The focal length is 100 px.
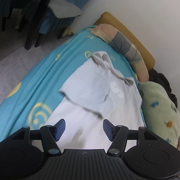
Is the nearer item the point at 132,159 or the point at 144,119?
the point at 132,159

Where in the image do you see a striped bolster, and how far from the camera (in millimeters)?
[123, 42], 775 millimeters

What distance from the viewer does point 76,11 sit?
2.567ft

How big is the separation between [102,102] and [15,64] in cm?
79.2

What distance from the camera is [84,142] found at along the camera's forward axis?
0.282m

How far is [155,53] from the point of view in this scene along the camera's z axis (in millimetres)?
1057

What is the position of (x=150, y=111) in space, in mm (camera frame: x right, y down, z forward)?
(389, 128, 567)

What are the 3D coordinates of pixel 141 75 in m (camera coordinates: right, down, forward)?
(0.473, -0.135, 0.856)

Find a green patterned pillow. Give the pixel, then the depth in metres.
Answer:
[162,110], 0.517 metres

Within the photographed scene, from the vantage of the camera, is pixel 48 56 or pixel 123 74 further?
pixel 123 74

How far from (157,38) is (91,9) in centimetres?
86.8

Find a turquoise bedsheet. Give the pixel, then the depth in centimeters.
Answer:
(31, 86), 27.0 centimeters

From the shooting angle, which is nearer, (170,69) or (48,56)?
(48,56)

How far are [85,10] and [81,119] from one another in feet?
4.346

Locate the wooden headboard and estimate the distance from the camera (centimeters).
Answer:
(129, 33), 98.2 centimeters

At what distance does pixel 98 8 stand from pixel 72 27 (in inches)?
18.20

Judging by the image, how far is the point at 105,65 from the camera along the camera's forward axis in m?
0.536

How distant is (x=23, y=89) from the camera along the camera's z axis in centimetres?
25.4

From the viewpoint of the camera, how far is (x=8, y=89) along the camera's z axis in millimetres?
586

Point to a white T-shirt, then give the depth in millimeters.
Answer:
[97,105], 372 millimeters

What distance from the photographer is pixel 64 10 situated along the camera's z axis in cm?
65.3

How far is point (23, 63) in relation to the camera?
29.32 inches
